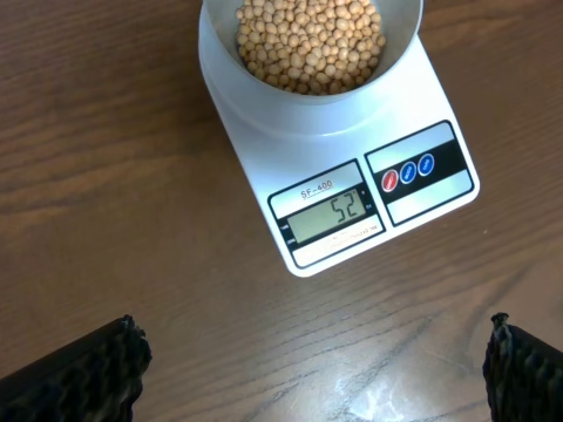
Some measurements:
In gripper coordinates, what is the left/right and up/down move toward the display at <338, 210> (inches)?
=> Right 0.5 in and down 1.7 in
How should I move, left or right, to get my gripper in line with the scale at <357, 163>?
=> Right
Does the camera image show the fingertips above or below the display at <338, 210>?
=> Below
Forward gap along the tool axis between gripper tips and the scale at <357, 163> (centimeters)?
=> Around 18.1 cm
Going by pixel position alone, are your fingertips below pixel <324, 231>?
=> Yes
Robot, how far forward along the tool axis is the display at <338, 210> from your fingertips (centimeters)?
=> Around 16.6 cm
